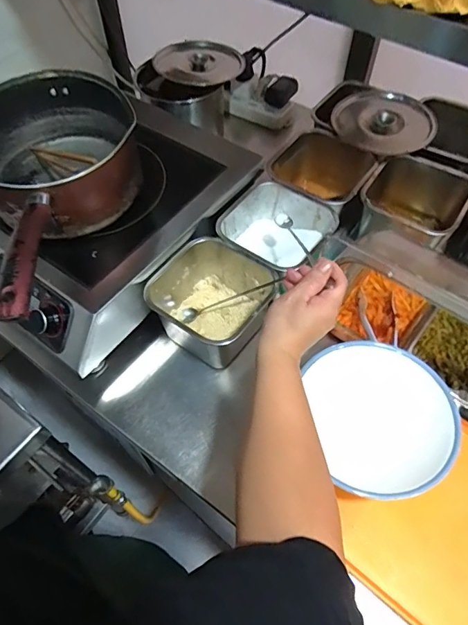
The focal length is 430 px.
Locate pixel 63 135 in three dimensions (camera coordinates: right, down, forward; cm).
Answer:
(-27.6, -28.0, 71.8)

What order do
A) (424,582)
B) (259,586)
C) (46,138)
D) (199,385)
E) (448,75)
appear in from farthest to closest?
(448,75) > (46,138) > (199,385) > (424,582) > (259,586)

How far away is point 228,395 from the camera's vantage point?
0.613 meters

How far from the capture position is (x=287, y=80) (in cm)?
96.8

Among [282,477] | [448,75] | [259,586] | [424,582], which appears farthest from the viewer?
[448,75]

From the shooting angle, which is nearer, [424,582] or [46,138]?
[424,582]

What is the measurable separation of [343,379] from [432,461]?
0.439ft

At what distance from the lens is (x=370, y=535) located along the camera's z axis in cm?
51.5

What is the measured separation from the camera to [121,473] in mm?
1267

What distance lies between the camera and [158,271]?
60.8 cm

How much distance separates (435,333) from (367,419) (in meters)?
0.224

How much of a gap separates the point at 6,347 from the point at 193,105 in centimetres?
108.3

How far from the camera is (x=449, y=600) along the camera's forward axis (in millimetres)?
475

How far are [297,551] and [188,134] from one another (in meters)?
0.714

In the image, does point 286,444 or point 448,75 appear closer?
point 286,444

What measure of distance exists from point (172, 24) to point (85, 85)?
2.280 ft

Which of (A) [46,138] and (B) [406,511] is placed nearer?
(B) [406,511]

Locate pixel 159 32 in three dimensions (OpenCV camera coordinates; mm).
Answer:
(-200, -734, 1222)

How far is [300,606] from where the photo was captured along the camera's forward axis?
0.770 feet

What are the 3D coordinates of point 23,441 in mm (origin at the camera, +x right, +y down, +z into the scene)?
(-319, 196, 625)

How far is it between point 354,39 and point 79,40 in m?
0.757

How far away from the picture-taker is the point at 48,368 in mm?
640

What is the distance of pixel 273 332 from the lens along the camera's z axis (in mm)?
437
